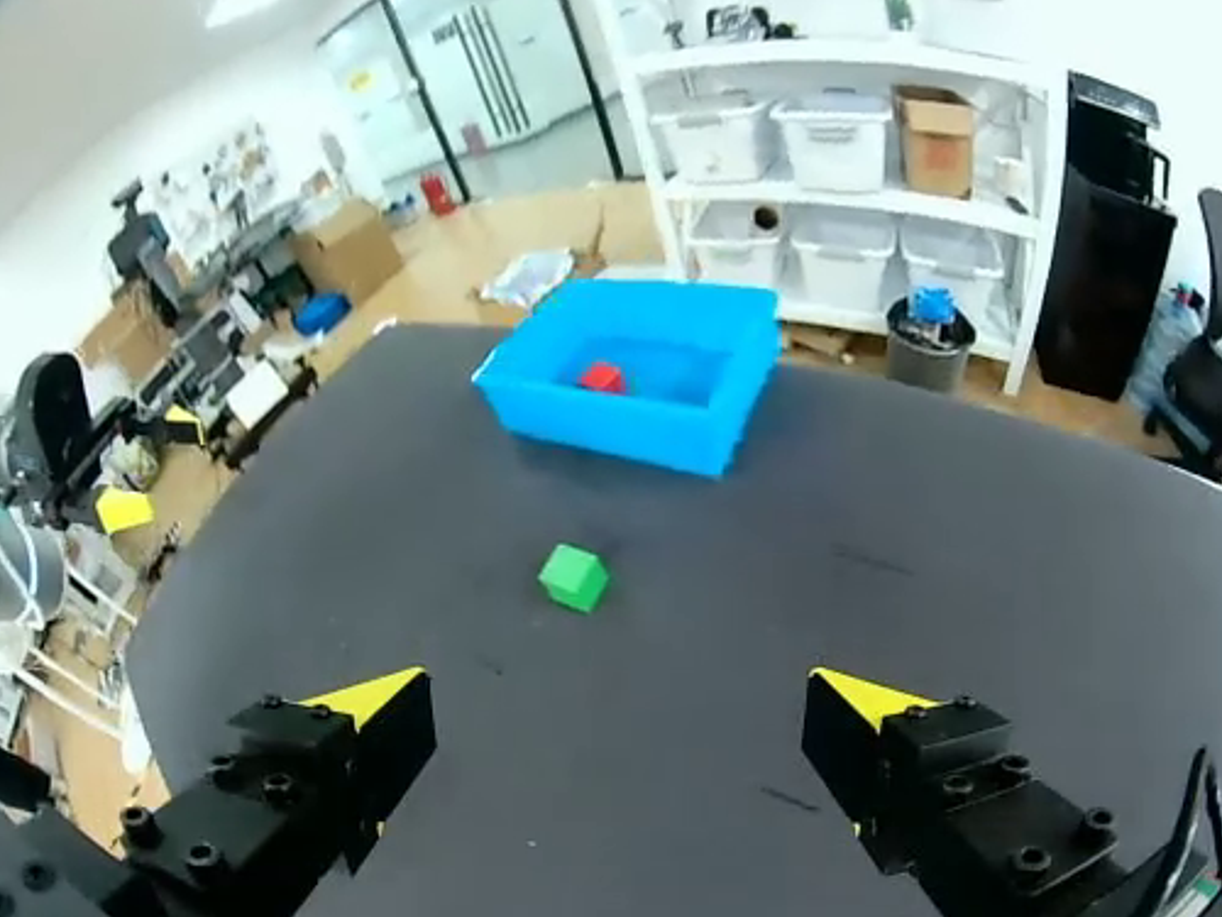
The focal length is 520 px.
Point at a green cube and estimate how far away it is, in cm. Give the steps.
Position in the image: (575, 575)
Endpoints: (545, 564), (602, 592)
Span in the image = √((602 − 545)² + (592 − 564)²) = 64 px
True span ≈ 4.2 cm
Distance = focal length × true span / span in the image = 520 × 4.2 / 64 = 34.1 cm
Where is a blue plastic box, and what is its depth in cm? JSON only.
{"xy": [695, 348], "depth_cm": 48.8}
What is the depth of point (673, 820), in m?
0.24
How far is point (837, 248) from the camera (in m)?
1.26
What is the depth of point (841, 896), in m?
0.19
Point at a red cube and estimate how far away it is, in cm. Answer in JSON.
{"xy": [597, 372], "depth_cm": 45.1}
